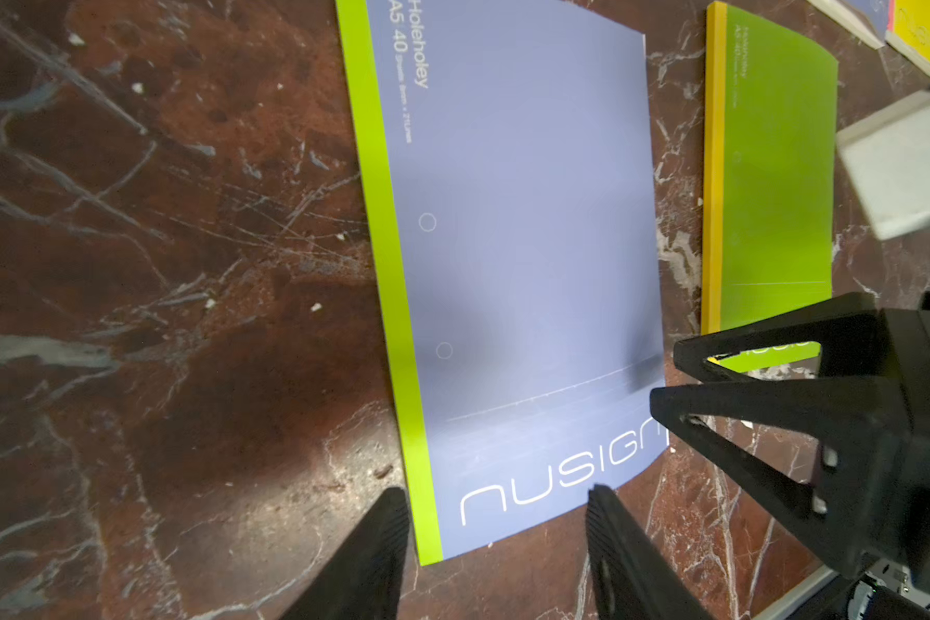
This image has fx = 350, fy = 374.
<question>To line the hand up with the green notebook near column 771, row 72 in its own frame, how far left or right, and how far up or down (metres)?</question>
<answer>Right 0.178 m and up 0.113 m</answer>
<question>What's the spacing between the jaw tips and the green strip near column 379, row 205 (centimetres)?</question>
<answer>10.4 cm</answer>
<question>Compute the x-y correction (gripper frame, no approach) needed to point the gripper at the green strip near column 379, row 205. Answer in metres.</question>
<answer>Left 0.045 m and up 0.060 m</answer>
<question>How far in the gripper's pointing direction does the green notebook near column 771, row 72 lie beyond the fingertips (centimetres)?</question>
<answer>20.4 cm</answer>
